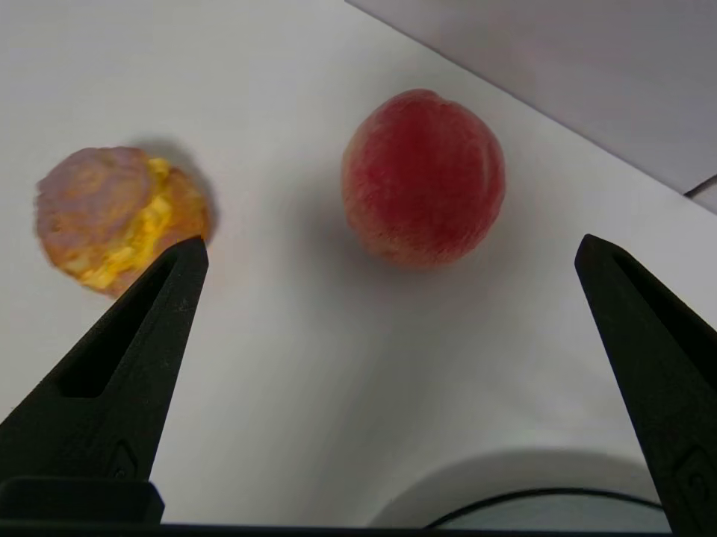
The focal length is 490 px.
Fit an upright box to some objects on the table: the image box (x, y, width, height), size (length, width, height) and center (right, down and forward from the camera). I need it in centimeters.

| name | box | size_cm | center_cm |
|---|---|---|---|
| red peach | [341, 90, 164, 178] | [6.6, 6.0, 8.8] | [2.7, -2.8, 22.7] |

